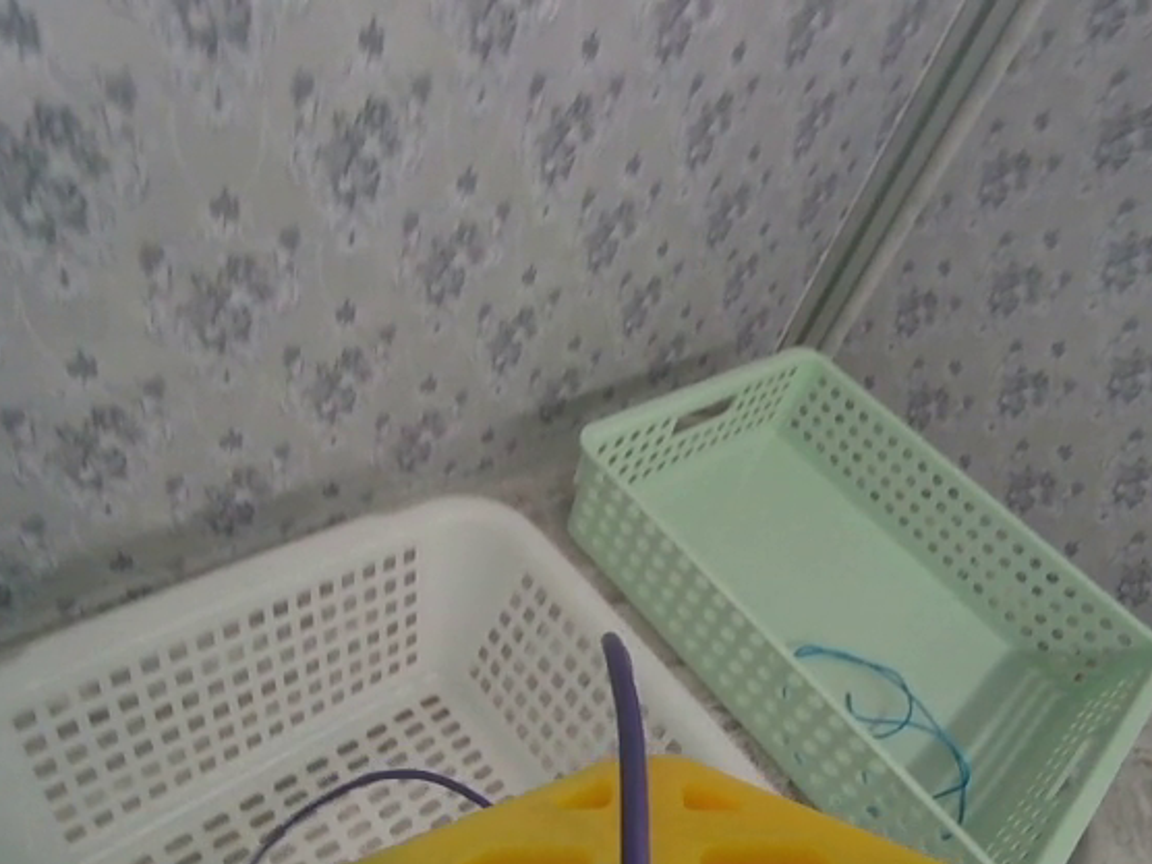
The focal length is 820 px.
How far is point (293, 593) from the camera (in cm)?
34.2
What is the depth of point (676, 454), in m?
0.588
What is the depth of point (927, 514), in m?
0.614
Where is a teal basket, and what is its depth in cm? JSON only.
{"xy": [759, 506], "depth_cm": 61.5}
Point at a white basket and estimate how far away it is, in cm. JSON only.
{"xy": [137, 746], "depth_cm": 32.4}
